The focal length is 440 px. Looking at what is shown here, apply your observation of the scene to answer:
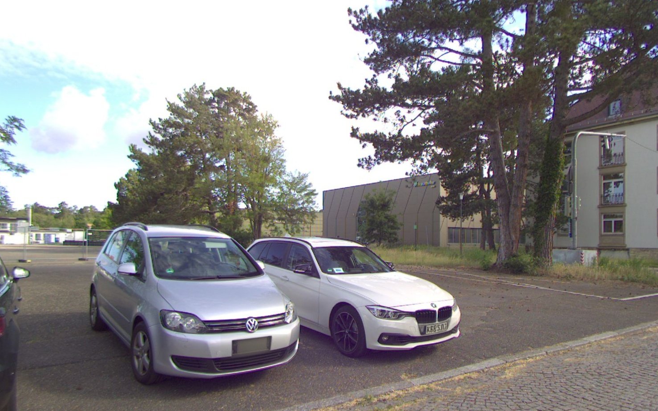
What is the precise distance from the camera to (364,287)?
570 centimetres

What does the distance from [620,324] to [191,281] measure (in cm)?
777

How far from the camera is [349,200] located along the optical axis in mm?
73147

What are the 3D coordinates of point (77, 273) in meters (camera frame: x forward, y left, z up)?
(12.91, 7.59, -1.98)

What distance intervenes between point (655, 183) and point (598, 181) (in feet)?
14.9

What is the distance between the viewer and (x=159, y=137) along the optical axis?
160 ft

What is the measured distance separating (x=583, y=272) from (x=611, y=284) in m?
2.68

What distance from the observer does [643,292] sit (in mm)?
12198

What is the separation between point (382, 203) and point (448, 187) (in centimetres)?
744

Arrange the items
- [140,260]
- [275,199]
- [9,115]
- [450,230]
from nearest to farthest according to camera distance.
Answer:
[140,260], [9,115], [275,199], [450,230]

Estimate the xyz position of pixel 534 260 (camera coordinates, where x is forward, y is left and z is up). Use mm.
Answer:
(18365, -8511, -2221)

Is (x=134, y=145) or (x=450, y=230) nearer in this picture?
(x=134, y=145)

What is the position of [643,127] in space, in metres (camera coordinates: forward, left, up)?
(39.26, -27.29, 6.46)

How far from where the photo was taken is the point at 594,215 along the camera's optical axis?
42082 millimetres

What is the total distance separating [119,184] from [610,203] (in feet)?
222

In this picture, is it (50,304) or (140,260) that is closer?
(140,260)

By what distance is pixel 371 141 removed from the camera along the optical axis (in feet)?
54.6

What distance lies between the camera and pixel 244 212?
4179cm

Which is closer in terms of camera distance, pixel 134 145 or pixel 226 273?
pixel 226 273

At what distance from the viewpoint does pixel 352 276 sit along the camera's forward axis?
19.9 ft

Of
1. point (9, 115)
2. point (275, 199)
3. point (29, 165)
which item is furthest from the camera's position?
point (275, 199)

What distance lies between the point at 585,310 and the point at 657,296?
3.90 metres

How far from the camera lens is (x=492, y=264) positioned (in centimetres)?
1872
